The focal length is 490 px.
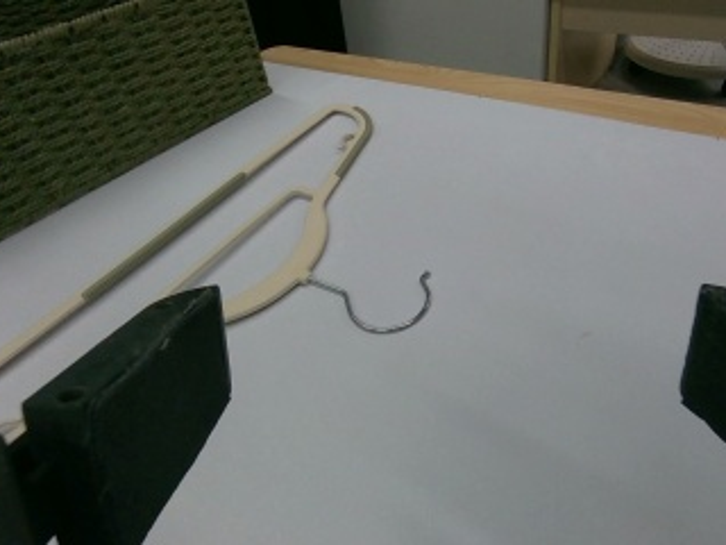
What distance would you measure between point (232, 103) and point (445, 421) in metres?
0.415

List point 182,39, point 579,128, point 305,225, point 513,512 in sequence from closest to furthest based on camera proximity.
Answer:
point 513,512 → point 305,225 → point 579,128 → point 182,39

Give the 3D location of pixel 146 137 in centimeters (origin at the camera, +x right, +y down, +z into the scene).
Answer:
(-19.3, -12.1, 46.2)

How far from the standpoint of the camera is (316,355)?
26.2 centimetres

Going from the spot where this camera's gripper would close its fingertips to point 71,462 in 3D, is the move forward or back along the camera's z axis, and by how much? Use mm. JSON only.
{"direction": "back", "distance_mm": 50}

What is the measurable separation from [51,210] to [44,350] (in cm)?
16.8

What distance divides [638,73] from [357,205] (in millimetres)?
1810

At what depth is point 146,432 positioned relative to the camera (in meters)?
0.069

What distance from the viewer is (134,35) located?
0.427 m

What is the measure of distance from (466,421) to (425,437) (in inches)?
0.77

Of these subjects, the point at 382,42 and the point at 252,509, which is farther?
the point at 382,42

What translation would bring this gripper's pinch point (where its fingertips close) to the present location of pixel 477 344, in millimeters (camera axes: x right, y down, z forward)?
(39, 30, 135)

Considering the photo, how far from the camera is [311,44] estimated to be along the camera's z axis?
1.429 metres

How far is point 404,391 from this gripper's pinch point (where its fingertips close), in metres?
0.133

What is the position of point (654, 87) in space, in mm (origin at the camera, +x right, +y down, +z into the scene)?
(1009, -641, 1608)

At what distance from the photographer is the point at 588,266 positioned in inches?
10.56

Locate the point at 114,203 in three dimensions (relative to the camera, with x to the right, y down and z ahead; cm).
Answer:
(-20.2, -5.7, 42.3)

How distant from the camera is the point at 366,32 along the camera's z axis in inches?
67.88

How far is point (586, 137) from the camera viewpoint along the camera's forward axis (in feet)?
1.204

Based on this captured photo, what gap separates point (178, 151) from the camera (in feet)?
1.563

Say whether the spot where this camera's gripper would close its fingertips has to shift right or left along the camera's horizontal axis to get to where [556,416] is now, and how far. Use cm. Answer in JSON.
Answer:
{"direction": "right", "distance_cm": 6.5}

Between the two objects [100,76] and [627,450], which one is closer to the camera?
[627,450]

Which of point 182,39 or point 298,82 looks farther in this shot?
point 298,82

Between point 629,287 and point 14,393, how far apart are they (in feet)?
1.103

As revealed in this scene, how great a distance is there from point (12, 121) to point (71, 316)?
170 millimetres

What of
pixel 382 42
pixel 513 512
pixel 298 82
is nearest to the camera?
pixel 513 512

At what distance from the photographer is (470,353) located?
24.3cm
